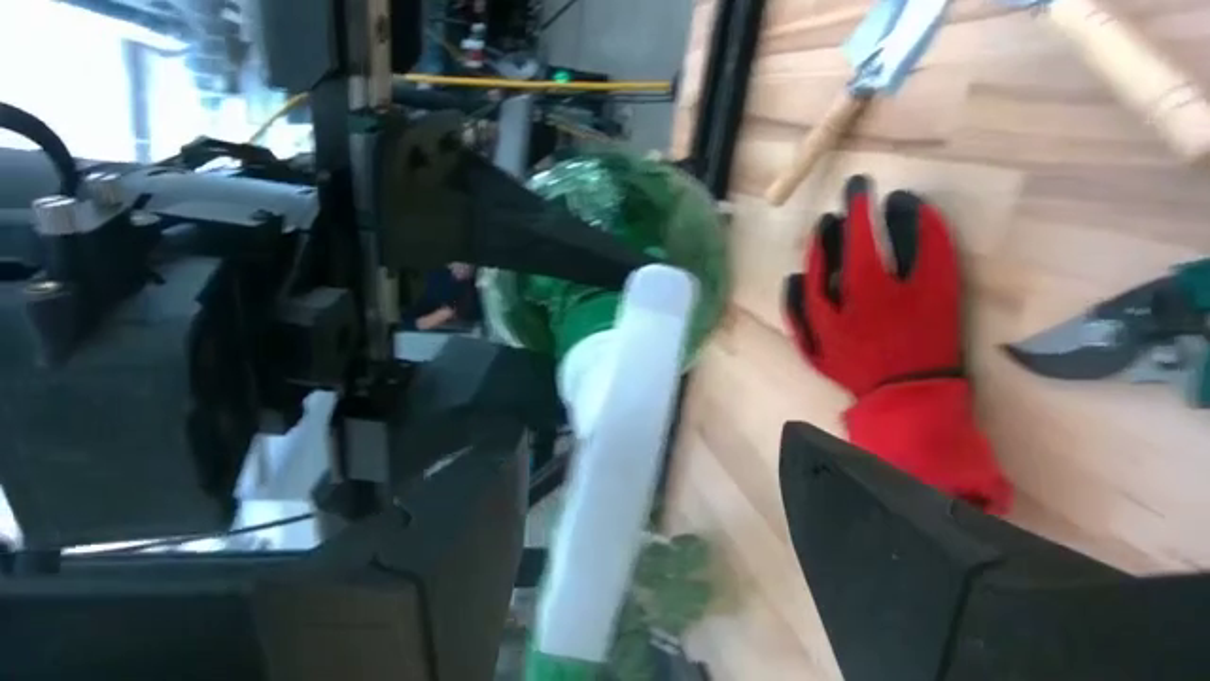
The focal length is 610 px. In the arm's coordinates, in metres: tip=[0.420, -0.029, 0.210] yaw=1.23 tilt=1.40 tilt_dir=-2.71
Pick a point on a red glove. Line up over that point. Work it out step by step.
Red glove: pixel (872, 303)
Going straight down, the gripper lands: right of the picture
Offset right in the picture ≈ -0.127 m
Offset up in the picture ≈ 0.116 m
Picture right, in the arm's axes = (cos(yaw), sin(yaw)) = (cos(1.23), sin(1.23)) = (0.334, 0.942)
Picture up, in the arm's axes = (-sin(yaw), cos(yaw)) = (-0.942, 0.334)
Move = offset right * picture right + offset up * picture up = -0.127 * (0.334, 0.942) + 0.116 * (-0.942, 0.334) = (-0.152, -0.081) m
New position = tip + move = (0.420, -0.029) + (-0.152, -0.081) = (0.268, -0.110) m
Distance to move = sqrt((-0.152)^2 + (-0.081)^2) = 0.172 m
Lined up to begin with (within 0.02 m)? 0.172 >= 0.02, so no
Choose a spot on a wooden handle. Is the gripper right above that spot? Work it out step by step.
Wooden handle: pixel (1137, 69)
Going straight down, the gripper lands: right of the picture
Offset right in the picture ≈ -0.009 m
Offset up in the picture ≈ 0.156 m
Picture right, in the arm's axes = (cos(yaw), sin(yaw)) = (cos(1.23), sin(1.23)) = (0.334, 0.942)
Picture up, in the arm's axes = (-sin(yaw), cos(yaw)) = (-0.942, 0.334)
Move = offset right * picture right + offset up * picture up = -0.009 * (0.334, 0.942) + 0.156 * (-0.942, 0.334) = (-0.150, 0.044) m
New position = tip + move = (0.420, -0.029) + (-0.150, 0.044) = (0.270, 0.015) m
Distance to move = sqrt((-0.150)^2 + 0.044^2) = 0.156 m
Lined up (within 0.02 m)? 0.156 >= 0.02, so no
